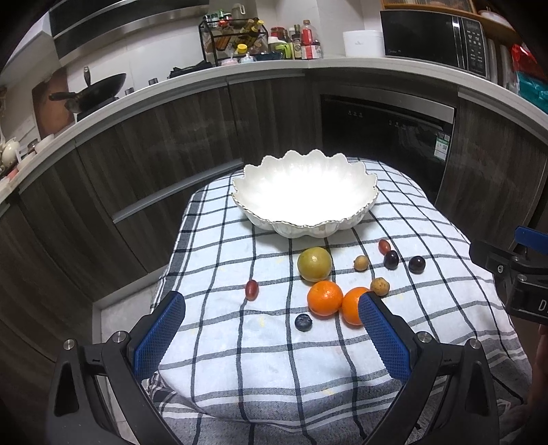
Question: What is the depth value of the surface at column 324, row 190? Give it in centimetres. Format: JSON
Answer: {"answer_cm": 46.5}

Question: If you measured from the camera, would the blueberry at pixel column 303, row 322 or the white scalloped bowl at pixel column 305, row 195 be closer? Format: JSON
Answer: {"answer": "blueberry"}

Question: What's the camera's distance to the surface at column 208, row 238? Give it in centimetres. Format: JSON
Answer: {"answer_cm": 39.2}

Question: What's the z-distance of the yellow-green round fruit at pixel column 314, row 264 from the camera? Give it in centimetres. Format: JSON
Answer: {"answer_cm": 26.9}

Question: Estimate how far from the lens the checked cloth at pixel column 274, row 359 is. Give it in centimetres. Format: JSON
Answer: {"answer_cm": 21.1}

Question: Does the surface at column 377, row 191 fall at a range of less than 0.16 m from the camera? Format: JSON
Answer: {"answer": false}

